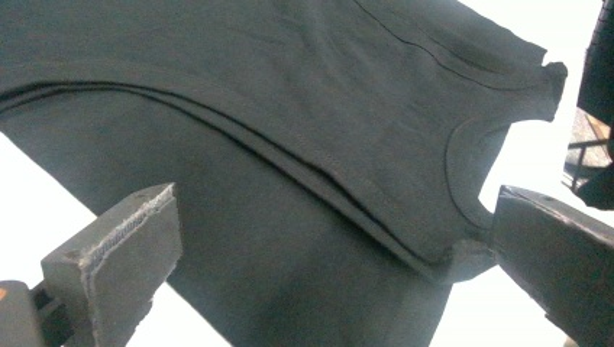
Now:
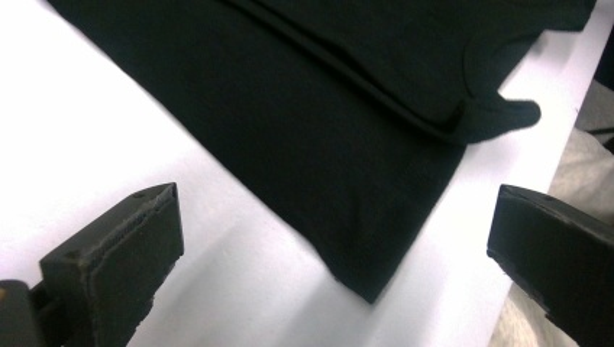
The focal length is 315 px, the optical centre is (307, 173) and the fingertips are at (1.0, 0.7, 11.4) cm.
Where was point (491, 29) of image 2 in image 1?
[471, 124]
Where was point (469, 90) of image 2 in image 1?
[454, 200]
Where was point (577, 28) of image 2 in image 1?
[548, 119]
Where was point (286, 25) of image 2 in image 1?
[269, 147]
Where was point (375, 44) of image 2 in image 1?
[360, 157]
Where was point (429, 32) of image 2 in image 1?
[411, 133]
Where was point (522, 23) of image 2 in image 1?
[499, 117]
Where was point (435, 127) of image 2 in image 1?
[424, 264]
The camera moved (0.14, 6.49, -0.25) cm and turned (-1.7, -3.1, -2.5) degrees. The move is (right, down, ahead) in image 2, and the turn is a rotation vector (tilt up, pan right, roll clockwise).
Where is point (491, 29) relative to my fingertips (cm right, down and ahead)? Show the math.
In image 1: (471, 124)
Lens distortion: small
With the camera's turn undone = (471, 124) rotated by (1.7, 3.1, 2.5) degrees = (496, 121)
Shift in y = 121 - 29 = 92 px
Pixels from centre = 121 - 173 = -52 px
Depth = (focal length · move down - pixels from centre · move ahead) / shift = (315 · 6.49 - (-52) · (-0.25)) / 92 = (2044.35 - 13) / 92 = 2031.35 / 92 = 22.1 cm
Right of the camera ≈ 13.1 cm
Down from the camera ≈ -10.2 cm
From the fingertips = (right, down, depth) - fingertips = (13.1, -10.2, 22.1) - (1.0, 0.7, 11.4) = (12.1, -10.9, 10.7) cm
Would the fingertips close on that exact spot? no
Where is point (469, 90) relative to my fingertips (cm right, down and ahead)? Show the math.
In image 1: (454, 200)
Lens distortion: small
With the camera's turn undone = (454, 200) rotated by (1.7, 3.1, 2.5) degrees = (474, 198)
Shift in y = 198 - 90 = 108 px
Pixels from centre = 198 - 173 = 25 px
Depth = (focal length · move down - pixels from centre · move ahead) / shift = (315 · 6.49 - 25 · (-0.25)) / 108 = (2044.35 - (-6.25)) / 108 = 2050.6 / 108 = 19.0 cm
Right of the camera ≈ 9.9 cm
Down from the camera ≈ -5.1 cm
From the fingertips = (right, down, depth) - fingertips = (9.9, -5.1, 19.0) - (1.0, 0.7, 11.4) = (8.9, -5.8, 7.6) cm
Would the fingertips close on that exact spot? no
